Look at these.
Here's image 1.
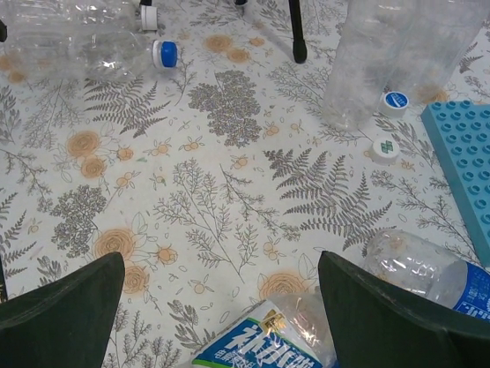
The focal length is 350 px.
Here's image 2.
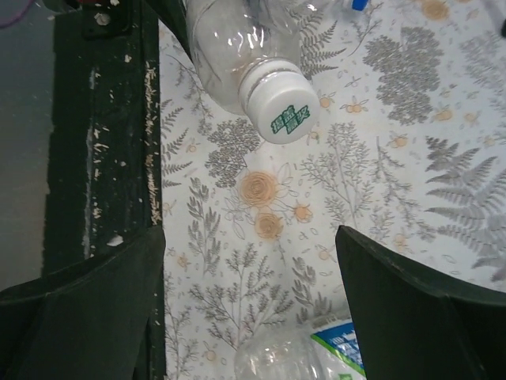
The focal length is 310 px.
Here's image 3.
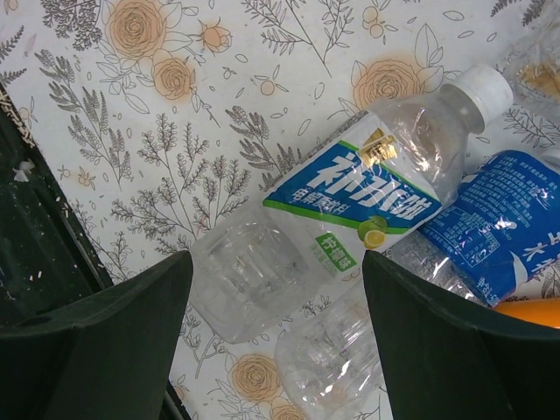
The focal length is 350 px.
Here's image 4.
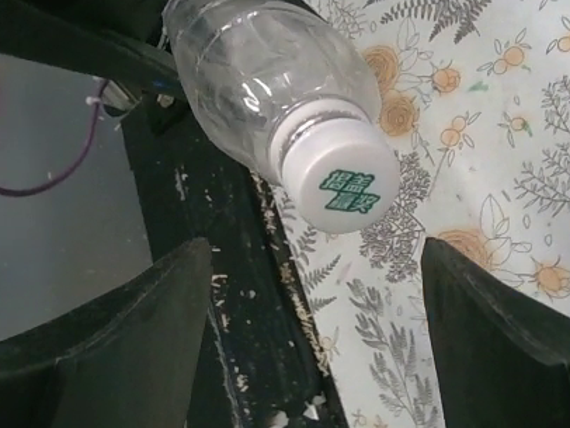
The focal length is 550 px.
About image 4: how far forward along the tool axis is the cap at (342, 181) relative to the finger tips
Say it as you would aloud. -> one centimetre
